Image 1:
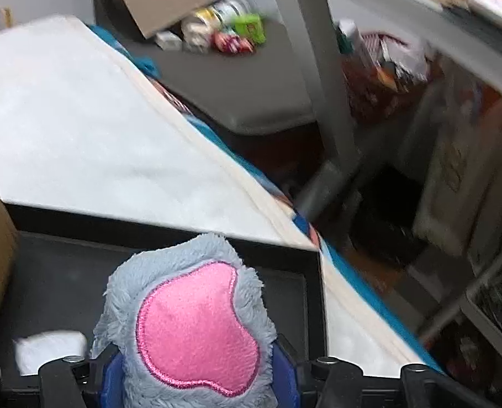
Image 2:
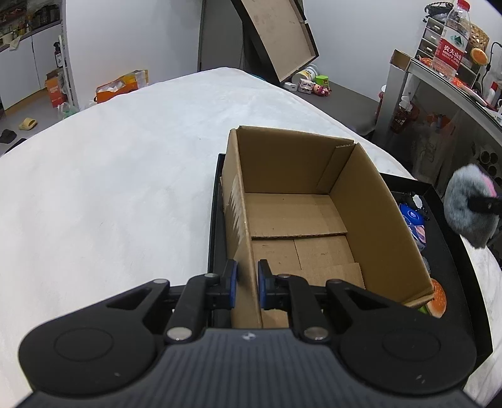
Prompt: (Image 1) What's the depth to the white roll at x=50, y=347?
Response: 8.9 inches.

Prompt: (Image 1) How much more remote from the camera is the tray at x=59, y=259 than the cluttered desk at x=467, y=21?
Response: 2.7 inches.

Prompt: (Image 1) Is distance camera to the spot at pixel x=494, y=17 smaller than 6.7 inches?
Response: No.

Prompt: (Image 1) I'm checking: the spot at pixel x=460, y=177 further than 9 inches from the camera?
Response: Yes.

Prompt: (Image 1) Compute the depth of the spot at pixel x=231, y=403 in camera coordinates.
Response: 4.3 inches.

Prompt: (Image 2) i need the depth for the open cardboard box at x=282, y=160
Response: 10.1 inches.

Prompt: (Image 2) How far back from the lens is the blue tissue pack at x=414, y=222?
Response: 11.3 inches.

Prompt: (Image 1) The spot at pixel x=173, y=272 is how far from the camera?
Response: 5.0 inches.

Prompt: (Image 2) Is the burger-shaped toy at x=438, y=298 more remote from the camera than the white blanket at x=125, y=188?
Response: No.

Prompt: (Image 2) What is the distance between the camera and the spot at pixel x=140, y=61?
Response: 44.6 inches.

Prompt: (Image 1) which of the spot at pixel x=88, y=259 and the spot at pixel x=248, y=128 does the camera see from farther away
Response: The spot at pixel x=248, y=128.

